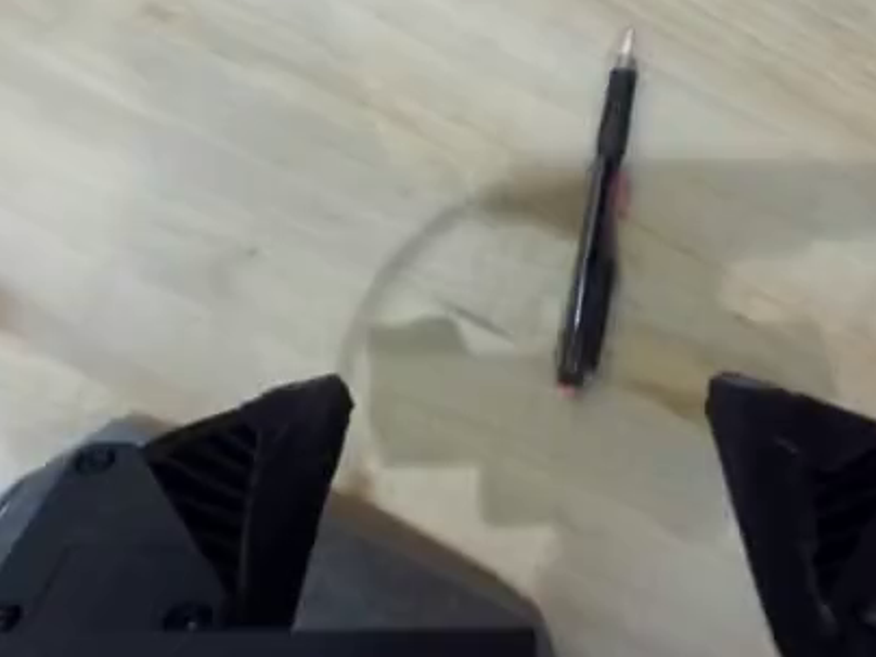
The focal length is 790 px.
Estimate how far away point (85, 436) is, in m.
0.336
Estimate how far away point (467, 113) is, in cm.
32.2
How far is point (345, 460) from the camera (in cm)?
33.7
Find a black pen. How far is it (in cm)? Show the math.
Location: (593, 278)
Edges: (572, 392), (634, 55)
Span in the image = √((634 − 572)² + (392 − 55)²) = 343 px
Real span ≈ 13.8 cm
Depth = focal length × real span ÷ span in the image = 790 × 13.8 ÷ 343 = 31.8 cm
